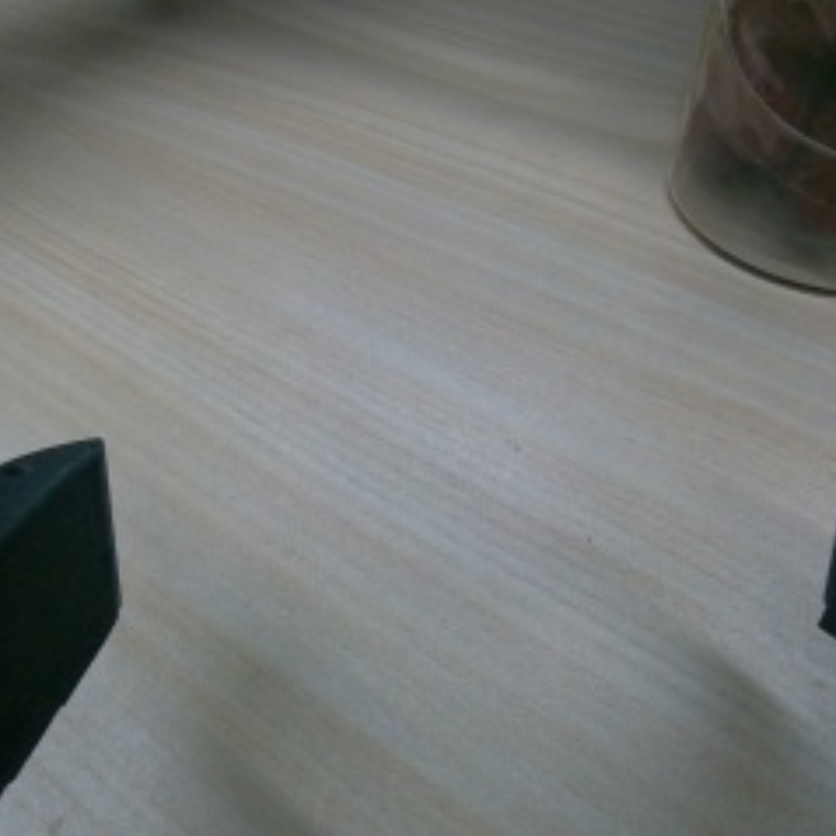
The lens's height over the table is 11 cm.
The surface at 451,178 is 0 cm above the table.
